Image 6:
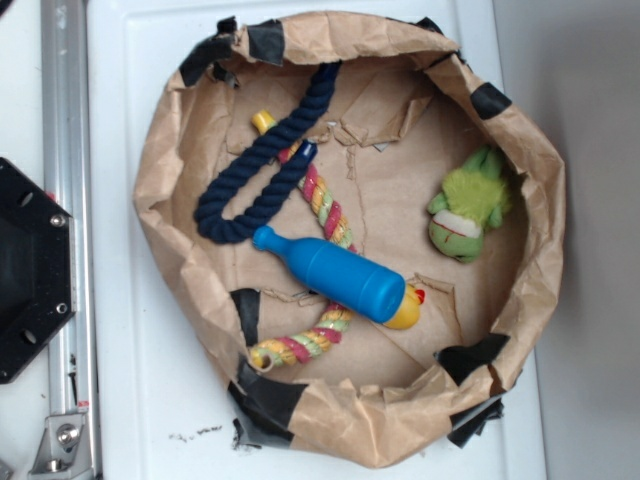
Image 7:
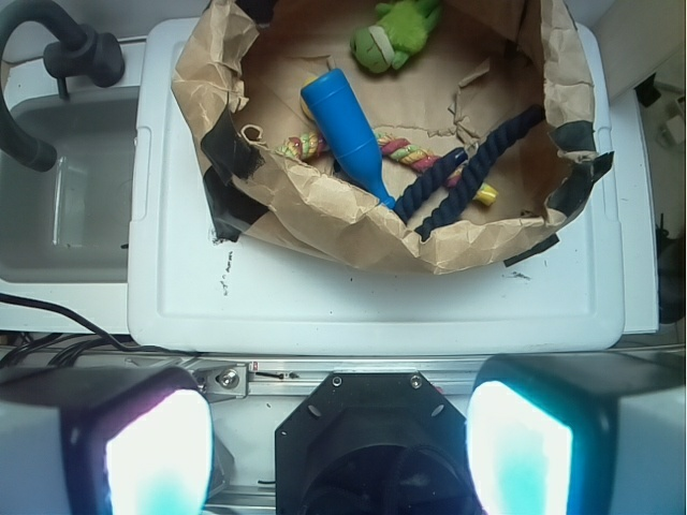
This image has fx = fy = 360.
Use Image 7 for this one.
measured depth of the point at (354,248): 201 millimetres
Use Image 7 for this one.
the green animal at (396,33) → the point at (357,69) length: 41 millimetres
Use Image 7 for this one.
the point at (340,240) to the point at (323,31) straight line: 214 millimetres
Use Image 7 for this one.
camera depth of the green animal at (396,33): 282 millimetres
